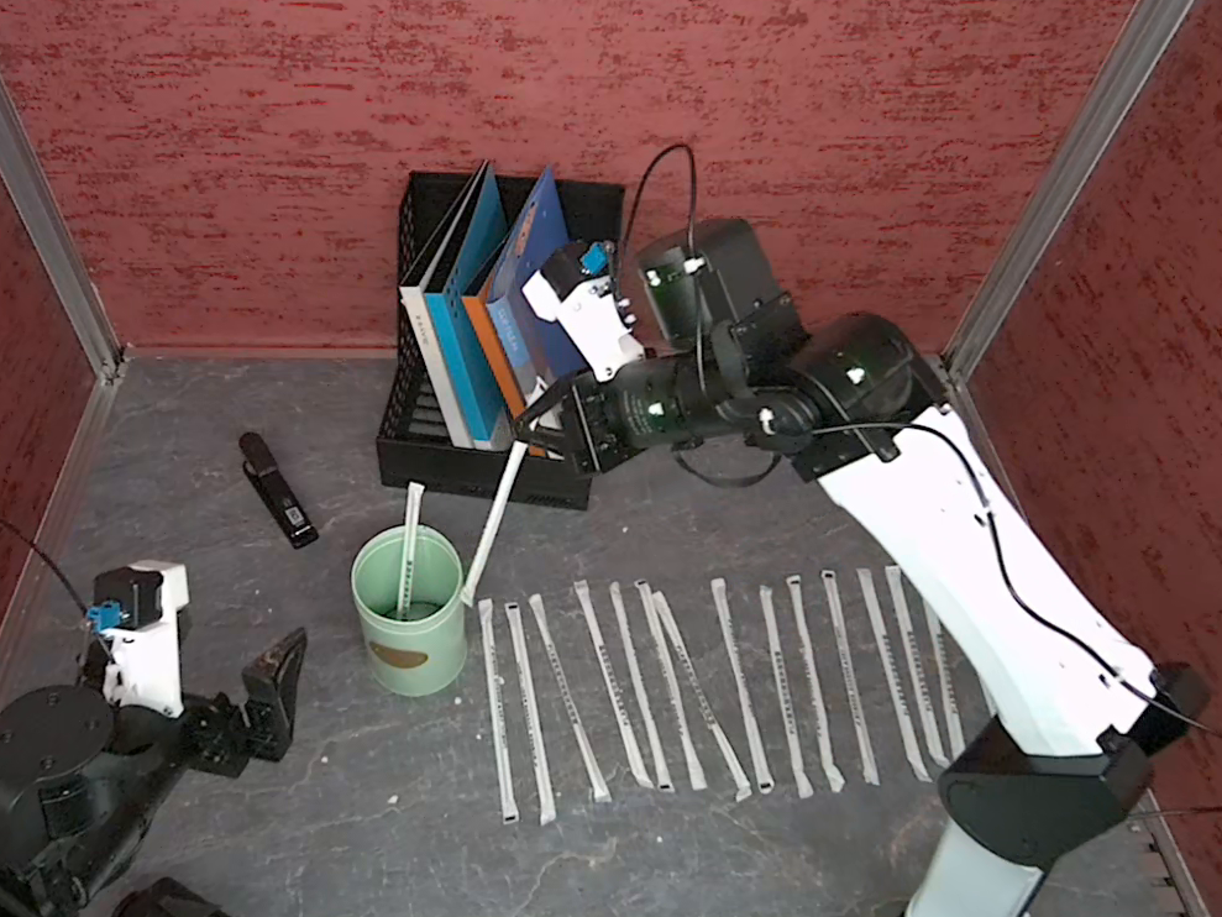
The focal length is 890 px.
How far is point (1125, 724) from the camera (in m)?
0.433
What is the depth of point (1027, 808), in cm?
46.7
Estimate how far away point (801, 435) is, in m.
0.454
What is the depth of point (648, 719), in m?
0.905
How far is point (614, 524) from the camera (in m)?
1.058
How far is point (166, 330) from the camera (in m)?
1.248
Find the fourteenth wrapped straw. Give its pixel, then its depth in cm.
(540, 789), 86.1 cm
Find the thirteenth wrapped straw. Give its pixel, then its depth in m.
(593, 770), 0.873 m
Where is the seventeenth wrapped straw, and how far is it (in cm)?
(417, 492), 85.4 cm
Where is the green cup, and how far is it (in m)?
(418, 655), 0.859 m
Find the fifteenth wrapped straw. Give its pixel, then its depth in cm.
(504, 766), 87.8 cm
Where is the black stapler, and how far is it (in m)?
(261, 466), 1.069 m
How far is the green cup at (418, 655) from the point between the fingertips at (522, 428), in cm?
30.2
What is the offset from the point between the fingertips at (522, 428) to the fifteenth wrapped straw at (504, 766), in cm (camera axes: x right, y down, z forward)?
-1.1, 33.0, 20.8
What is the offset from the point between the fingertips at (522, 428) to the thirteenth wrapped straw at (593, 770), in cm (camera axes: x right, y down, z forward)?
7.6, 33.1, 20.3
